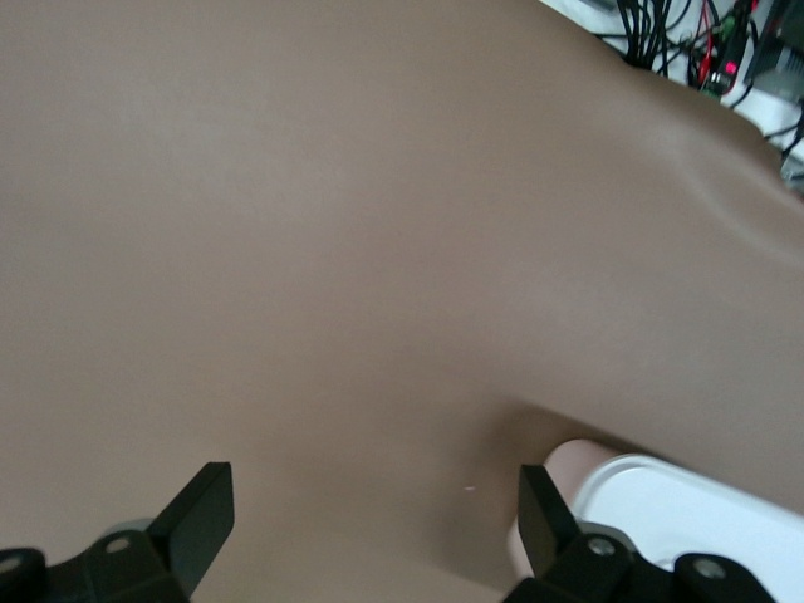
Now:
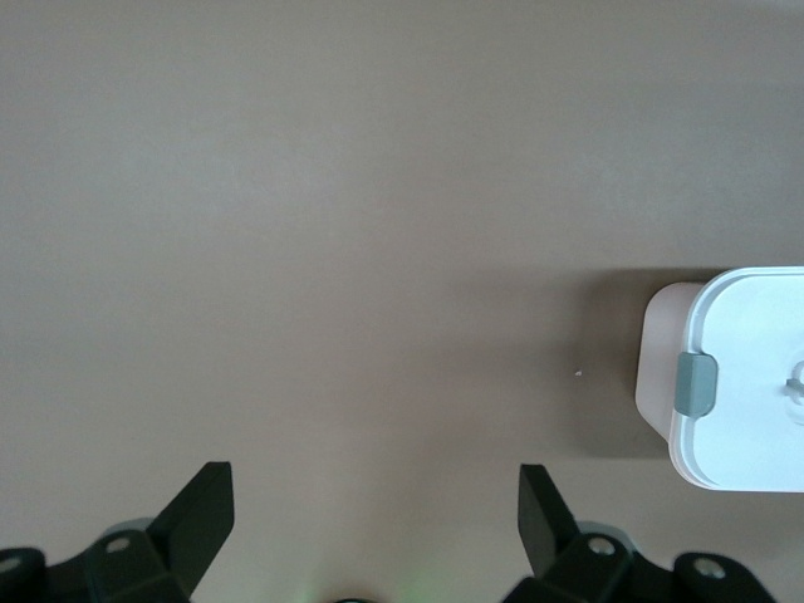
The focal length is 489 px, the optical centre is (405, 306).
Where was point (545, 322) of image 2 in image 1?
[457, 429]
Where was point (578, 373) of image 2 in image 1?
[470, 488]
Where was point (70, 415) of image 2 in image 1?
out of view
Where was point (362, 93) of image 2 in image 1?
[376, 154]
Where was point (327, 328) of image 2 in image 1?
[250, 354]
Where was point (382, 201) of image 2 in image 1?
[353, 258]
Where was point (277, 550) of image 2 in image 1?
hidden
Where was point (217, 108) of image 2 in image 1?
[235, 107]
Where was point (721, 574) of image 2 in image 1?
on the gripper
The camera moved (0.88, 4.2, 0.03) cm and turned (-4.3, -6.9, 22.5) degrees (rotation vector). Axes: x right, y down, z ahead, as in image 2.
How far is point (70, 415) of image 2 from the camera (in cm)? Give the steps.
In image 1: out of view, so can't triangulate
Depth ~ 63.7 cm
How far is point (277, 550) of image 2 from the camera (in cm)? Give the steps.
In image 1: hidden, so can't triangulate
Depth ~ 68.3 cm
